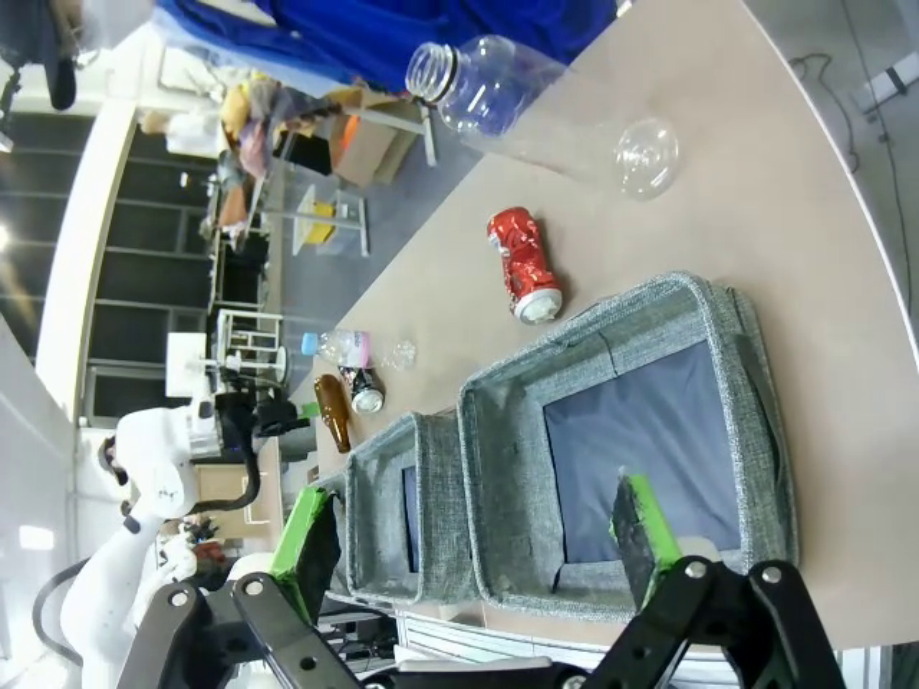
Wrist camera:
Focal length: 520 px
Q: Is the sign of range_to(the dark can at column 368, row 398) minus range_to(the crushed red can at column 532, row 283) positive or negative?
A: positive
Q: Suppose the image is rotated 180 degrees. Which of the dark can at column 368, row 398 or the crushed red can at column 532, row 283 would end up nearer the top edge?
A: the dark can
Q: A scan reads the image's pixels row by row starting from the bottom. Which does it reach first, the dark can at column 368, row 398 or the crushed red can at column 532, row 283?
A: the dark can
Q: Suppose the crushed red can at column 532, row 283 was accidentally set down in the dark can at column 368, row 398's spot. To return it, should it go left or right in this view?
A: right
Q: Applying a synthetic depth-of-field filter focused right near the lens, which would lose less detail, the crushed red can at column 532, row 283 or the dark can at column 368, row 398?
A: the crushed red can
